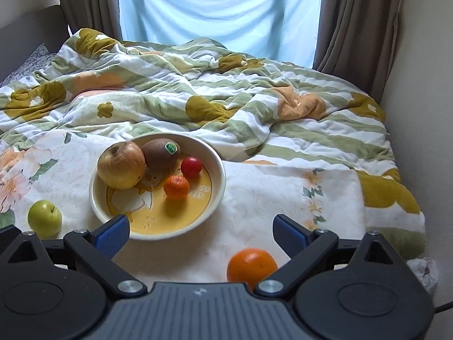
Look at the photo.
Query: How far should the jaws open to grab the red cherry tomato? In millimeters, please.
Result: 31
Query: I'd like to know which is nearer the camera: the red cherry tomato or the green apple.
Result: green apple
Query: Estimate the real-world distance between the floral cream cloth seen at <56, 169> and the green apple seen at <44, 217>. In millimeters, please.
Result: 144
